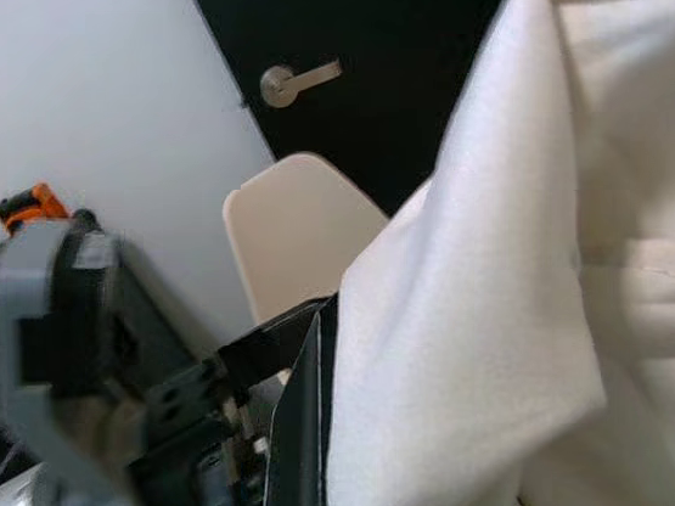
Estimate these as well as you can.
Pick the farther one: the spot at pixel x=311, y=347 or the spot at pixel x=159, y=113.
The spot at pixel x=159, y=113
What is the true 3D distance from the spot at pixel x=629, y=16 to the spot at pixel x=618, y=492?
Approximately 7.8 centimetres
Distance of the spot at pixel x=618, y=492 from the lens?
Approximately 8.8 centimetres
How far does the camera sit from the spot at pixel x=157, y=11?
Approximately 85.9 centimetres
What distance is the spot at pixel x=546, y=23 from the camera at?
Approximately 6.8 centimetres
how far apart the spot at pixel x=336, y=389 and the spot at pixel x=157, y=11
Approximately 96.6 centimetres
How far into the scene is the spot at pixel x=336, y=389, counting from the camera?
Approximately 7.0 centimetres
Tell me how far into the scene the spot at pixel x=629, y=16 sits, measured from the camera.
Approximately 7.0 centimetres
